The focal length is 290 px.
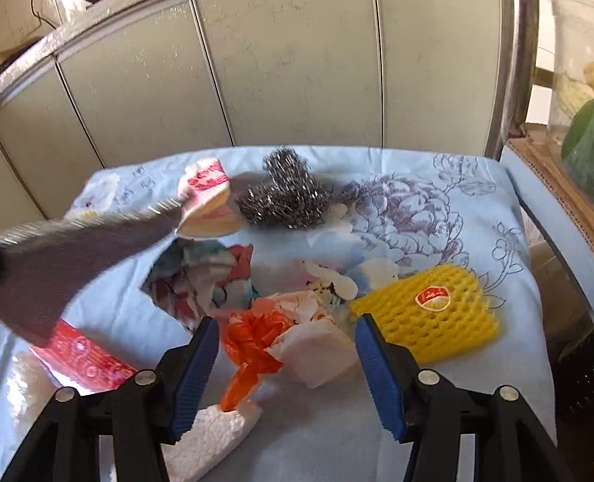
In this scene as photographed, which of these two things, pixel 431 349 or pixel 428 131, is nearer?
pixel 431 349

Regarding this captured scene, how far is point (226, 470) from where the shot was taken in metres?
0.114

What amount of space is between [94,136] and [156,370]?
2.695ft

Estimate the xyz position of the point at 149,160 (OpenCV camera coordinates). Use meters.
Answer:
(-0.406, -0.226, 0.714)

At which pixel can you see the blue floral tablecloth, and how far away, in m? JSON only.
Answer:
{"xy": [451, 198], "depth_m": 0.211}

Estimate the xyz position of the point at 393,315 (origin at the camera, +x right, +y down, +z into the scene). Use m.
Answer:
(0.051, 0.039, 0.144)

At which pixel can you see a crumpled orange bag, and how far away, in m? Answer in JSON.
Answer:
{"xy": [257, 340], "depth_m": 0.125}

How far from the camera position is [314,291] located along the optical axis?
188 millimetres

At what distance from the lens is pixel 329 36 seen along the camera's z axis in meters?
0.534

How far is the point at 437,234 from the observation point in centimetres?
20.1

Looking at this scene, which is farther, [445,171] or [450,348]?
[445,171]

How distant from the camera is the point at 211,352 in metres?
0.102

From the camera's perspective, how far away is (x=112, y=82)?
534mm

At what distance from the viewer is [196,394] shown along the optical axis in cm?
8.1

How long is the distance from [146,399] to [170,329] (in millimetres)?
126

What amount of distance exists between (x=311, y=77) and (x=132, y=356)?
657 mm

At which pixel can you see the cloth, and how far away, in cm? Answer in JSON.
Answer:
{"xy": [202, 281], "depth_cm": 15.2}

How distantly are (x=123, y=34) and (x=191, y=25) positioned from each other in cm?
16.9

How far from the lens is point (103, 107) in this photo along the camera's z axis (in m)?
0.575

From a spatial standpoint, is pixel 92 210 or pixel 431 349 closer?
pixel 431 349
